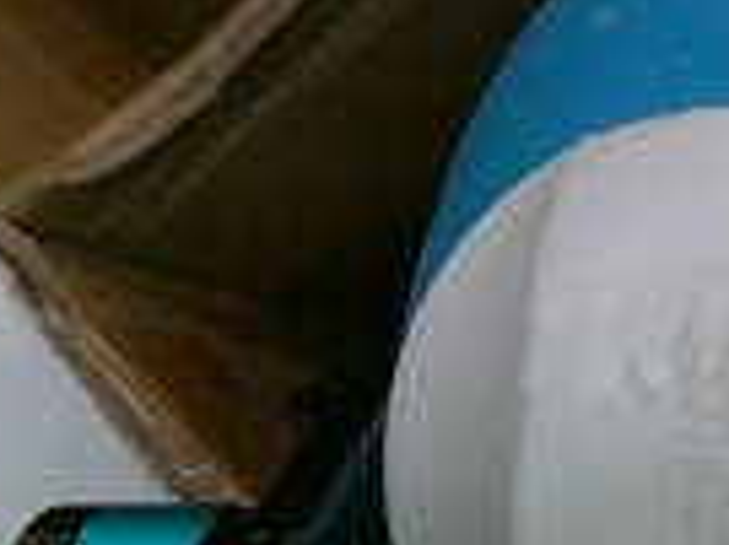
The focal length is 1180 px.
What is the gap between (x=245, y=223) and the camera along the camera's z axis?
168 millimetres

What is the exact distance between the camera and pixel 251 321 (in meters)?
0.18

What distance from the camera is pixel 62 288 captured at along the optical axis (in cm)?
13.3

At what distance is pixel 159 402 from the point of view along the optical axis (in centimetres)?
13.1

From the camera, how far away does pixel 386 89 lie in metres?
0.16

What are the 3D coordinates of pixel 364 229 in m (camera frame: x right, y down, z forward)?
(0.001, -0.007, 0.193)

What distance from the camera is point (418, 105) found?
16.9 cm

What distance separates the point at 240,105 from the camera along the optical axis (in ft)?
0.47

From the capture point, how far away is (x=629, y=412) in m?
0.06

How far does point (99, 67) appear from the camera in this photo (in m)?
0.23
